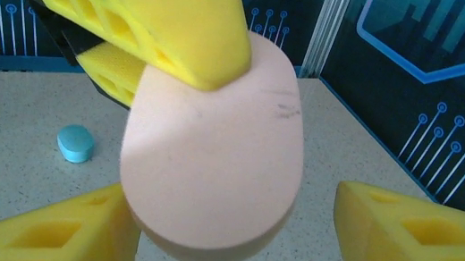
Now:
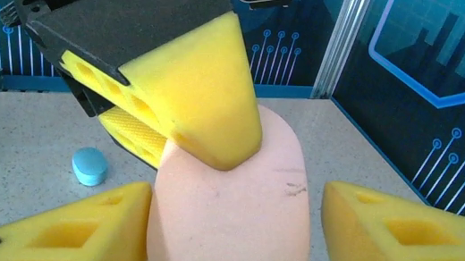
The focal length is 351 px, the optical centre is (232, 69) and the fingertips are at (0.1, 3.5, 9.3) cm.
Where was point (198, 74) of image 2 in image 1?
out of view
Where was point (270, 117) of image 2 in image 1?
[259, 39]
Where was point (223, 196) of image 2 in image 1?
[206, 116]
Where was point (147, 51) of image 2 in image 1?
out of view
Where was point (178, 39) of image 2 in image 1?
out of view
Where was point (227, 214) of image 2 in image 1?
[211, 135]
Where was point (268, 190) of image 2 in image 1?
[257, 111]
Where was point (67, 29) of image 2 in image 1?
out of view
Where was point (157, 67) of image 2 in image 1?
out of view
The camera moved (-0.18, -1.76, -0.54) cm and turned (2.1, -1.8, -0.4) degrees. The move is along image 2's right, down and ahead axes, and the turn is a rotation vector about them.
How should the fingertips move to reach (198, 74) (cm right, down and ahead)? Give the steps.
Match in image 1: out of view, so can't triangulate
Depth by eye ~ 9.0 cm
Right of the camera = (x - centre x) * depth / focal length = (198 - 232) * 9.0 / 351 = -0.9 cm
Down from the camera = (y - centre y) * depth / focal length = (74 - 69) * 9.0 / 351 = 0.1 cm
From the fingertips = (right, down, depth) - fingertips = (-0.9, 0.1, 9.0) - (0.1, 3.5, 9.3) = (-1.0, -3.4, -0.3) cm
Would closing now pinch that exact spot? no
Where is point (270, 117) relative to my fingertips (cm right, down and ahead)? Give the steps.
Match in image 1: (259, 39)
Lens distortion: small
Without the rotation = (259, 39) rotated by (-2.1, 1.8, 0.4) degrees = (270, 52)
Shift in y = 52 - 117 = -65 px
Pixels from centre = 52 - 69 = -17 px
Depth = (focal length * move down - pixels from centre * move ahead) / shift = (351 * (-1.76) - (-17) * (-0.54)) / (-65) = (-617.76 - 9.18) / (-65) = -626.94 / (-65) = 9.6 cm
Right of the camera = (x - centre x) * depth / focal length = (270 - 232) * 9.6 / 351 = 1.0 cm
Down from the camera = (y - centre y) * depth / focal length = (117 - 69) * 9.6 / 351 = 1.3 cm
From the fingertips = (right, down, depth) - fingertips = (1.0, 1.3, 9.6) - (0.1, 3.5, 9.3) = (0.9, -2.2, 0.3) cm
Would closing now pinch that exact spot? maybe
